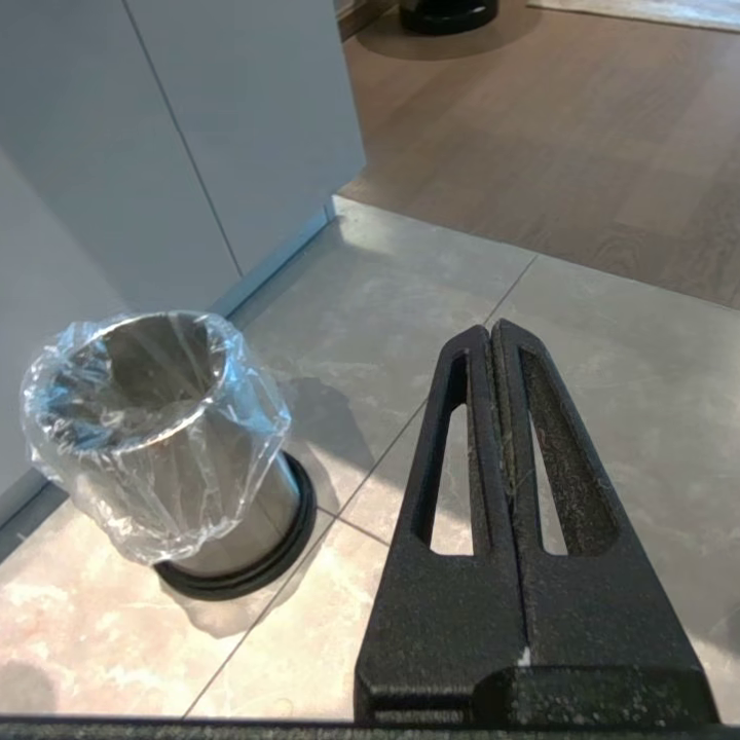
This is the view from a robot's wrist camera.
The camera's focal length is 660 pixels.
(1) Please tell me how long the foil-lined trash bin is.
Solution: Roughly 0.373 m
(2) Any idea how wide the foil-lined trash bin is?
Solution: Roughly 0.217 m
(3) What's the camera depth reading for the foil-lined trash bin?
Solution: Roughly 0.610 m
